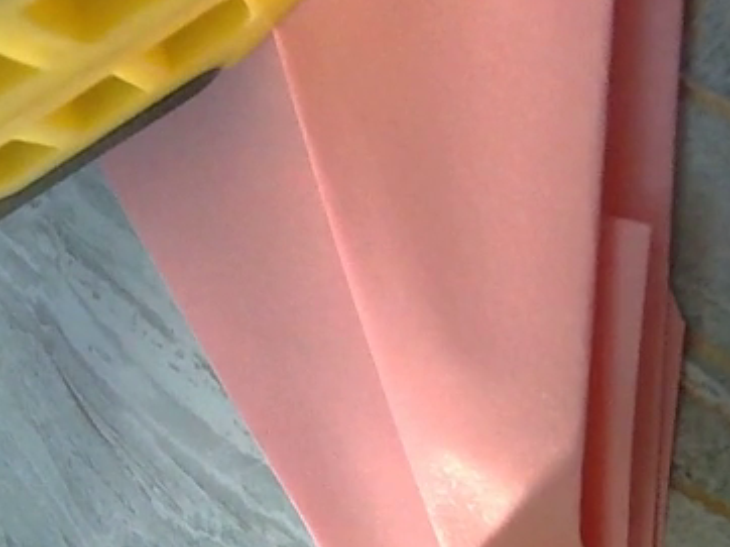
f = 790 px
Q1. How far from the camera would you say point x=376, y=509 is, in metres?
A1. 0.095 metres

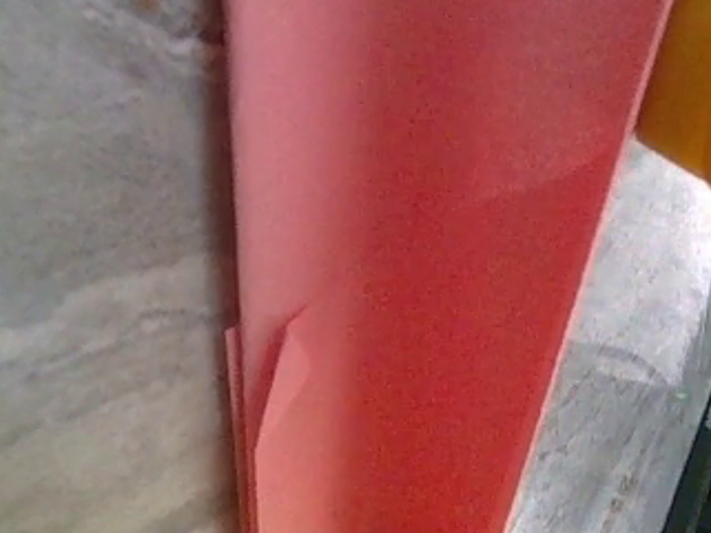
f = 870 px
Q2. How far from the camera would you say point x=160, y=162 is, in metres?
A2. 0.060 metres

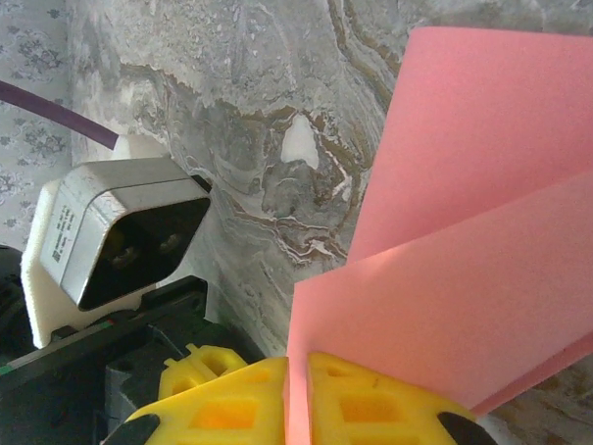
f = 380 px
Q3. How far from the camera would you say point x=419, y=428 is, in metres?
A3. 0.059 metres

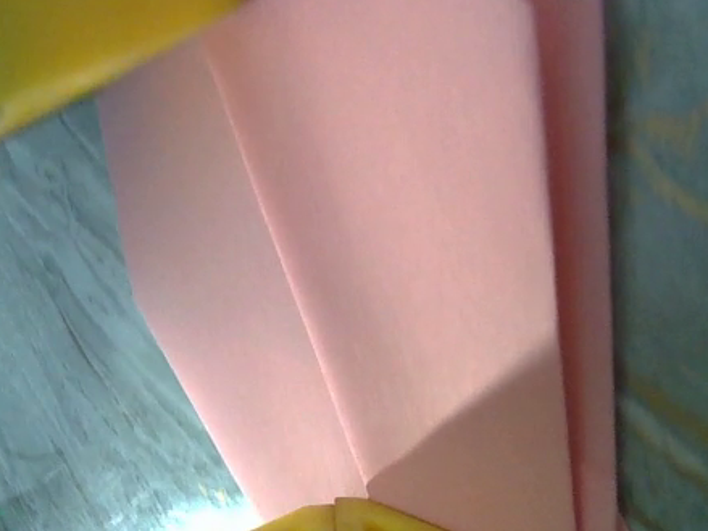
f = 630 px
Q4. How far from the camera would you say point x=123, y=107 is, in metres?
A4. 0.115 metres

